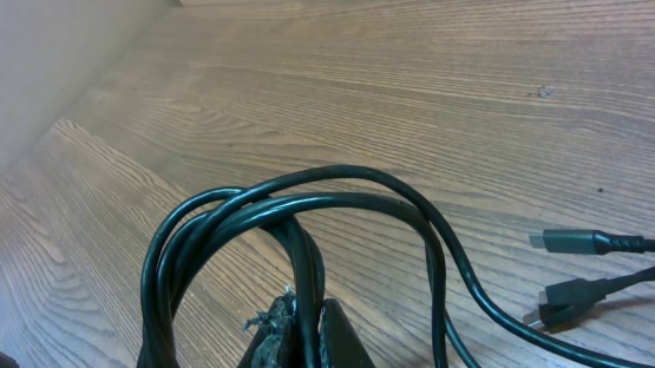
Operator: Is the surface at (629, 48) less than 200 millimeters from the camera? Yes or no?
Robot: No
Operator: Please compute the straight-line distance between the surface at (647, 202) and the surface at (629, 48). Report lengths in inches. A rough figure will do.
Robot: 6 inches
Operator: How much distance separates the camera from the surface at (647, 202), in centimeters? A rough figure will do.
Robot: 26 centimeters
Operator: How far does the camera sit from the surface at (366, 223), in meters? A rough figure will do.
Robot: 0.34 meters
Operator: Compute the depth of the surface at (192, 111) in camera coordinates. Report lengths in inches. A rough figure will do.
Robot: 23 inches
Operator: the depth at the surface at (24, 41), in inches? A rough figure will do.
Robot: 30 inches
